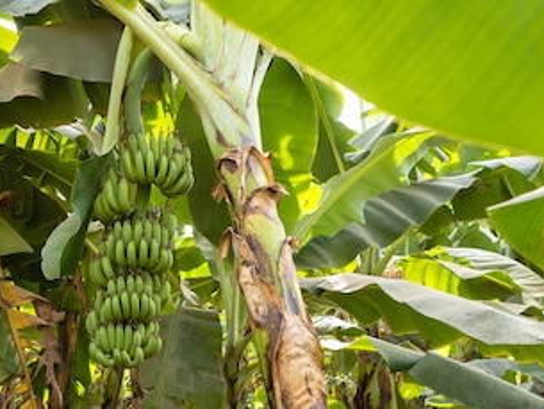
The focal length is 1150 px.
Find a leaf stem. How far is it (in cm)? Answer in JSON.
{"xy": [116, 93], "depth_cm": 468.5}
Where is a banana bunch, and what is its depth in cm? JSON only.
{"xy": [134, 249], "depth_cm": 451.0}
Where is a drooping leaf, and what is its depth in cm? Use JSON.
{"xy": [445, 317], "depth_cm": 474.1}
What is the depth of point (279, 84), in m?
5.608
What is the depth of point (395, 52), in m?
2.294
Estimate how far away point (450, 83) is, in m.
2.256
